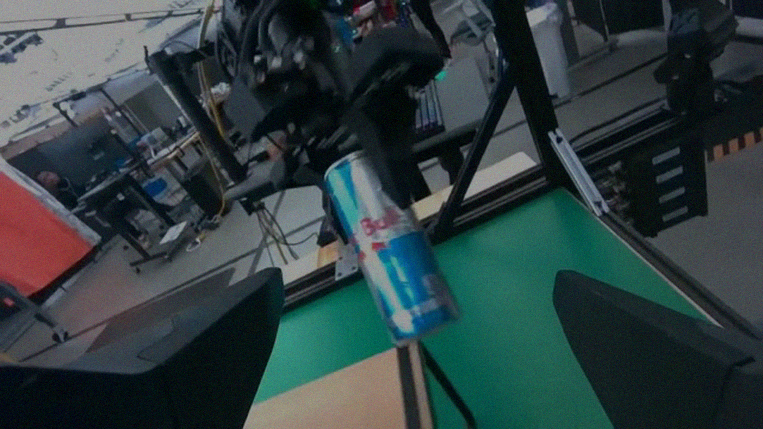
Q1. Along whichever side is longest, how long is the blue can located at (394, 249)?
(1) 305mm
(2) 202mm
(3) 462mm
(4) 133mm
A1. 4

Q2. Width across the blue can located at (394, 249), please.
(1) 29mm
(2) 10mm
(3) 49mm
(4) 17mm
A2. 3

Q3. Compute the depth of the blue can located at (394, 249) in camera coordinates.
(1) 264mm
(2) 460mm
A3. 1

